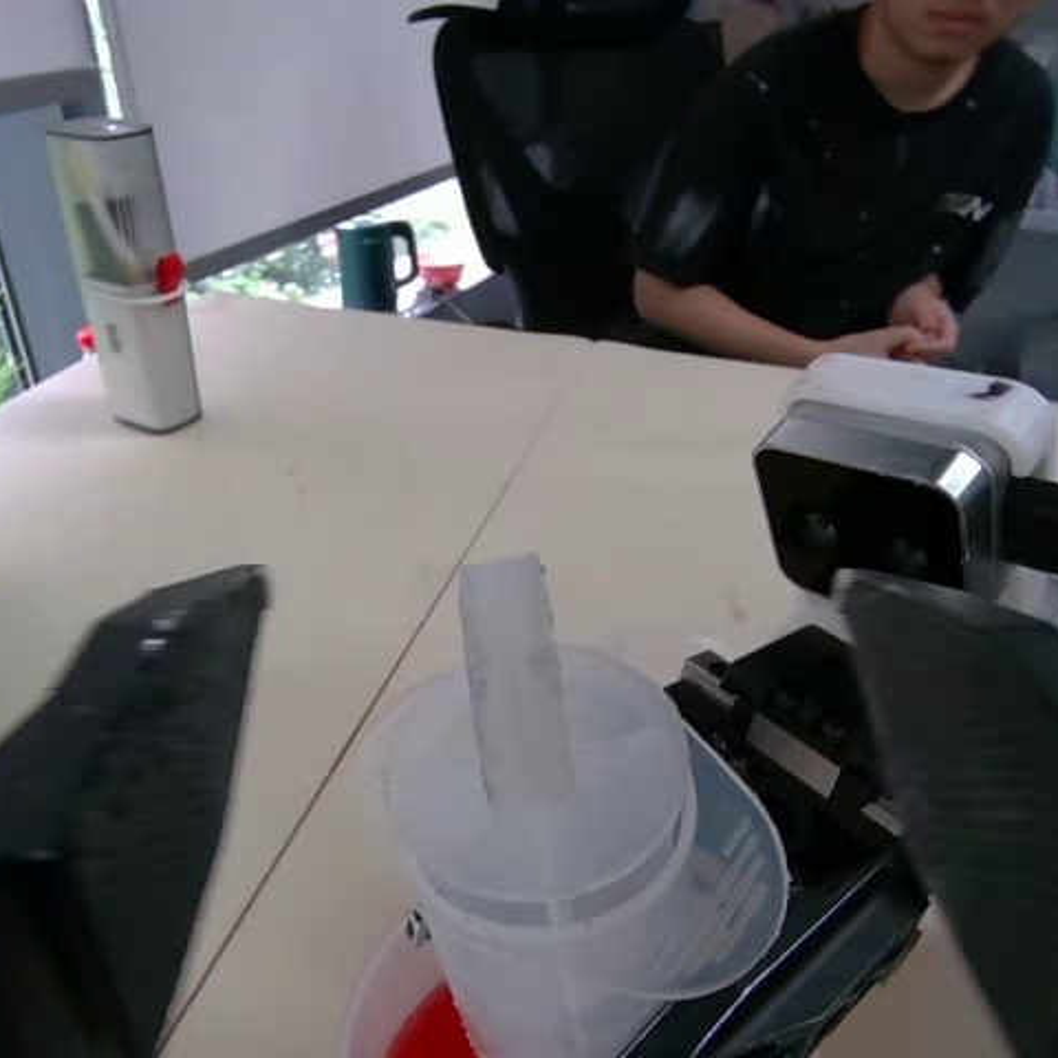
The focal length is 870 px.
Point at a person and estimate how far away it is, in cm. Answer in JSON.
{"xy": [845, 177], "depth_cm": 93.6}
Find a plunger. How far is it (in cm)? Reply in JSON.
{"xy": [514, 686], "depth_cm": 11.4}
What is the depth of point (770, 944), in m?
0.123
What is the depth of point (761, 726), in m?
0.166
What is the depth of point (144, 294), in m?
0.532
